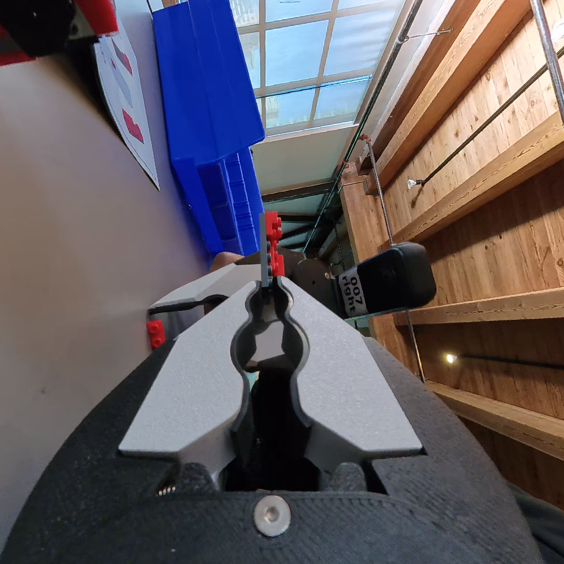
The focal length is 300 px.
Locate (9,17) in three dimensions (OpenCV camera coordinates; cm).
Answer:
(-5.6, -5.4, 6.6)

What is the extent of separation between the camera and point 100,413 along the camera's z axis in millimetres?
67

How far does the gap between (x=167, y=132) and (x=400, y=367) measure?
372mm

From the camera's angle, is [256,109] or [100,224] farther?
[256,109]

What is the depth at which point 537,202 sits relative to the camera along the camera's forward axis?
284.0 centimetres

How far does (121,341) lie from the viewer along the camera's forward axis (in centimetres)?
13.4

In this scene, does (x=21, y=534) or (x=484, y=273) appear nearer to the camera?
(x=21, y=534)

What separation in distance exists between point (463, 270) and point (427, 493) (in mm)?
4429

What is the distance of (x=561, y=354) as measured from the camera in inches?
108.75

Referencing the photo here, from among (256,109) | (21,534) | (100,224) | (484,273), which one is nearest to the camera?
(21,534)

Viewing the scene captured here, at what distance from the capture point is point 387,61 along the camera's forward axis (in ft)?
12.268

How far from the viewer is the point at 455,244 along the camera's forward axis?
396.7 cm

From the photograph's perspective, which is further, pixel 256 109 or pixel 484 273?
pixel 484 273

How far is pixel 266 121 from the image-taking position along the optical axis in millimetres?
4391

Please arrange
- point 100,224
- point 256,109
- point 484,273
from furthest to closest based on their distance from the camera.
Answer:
point 484,273 → point 256,109 → point 100,224

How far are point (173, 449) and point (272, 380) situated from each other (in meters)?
0.326

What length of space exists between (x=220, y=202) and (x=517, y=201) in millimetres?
3563

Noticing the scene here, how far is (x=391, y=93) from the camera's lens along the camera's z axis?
422.9 centimetres

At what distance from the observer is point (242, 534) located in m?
0.044

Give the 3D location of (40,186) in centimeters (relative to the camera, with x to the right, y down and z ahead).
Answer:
(-8.3, -3.2, 10.5)

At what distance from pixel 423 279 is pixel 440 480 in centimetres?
16.6

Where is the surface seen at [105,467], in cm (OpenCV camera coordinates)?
(-3.6, 3.8, 5.6)

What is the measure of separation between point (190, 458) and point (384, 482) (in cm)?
3.9
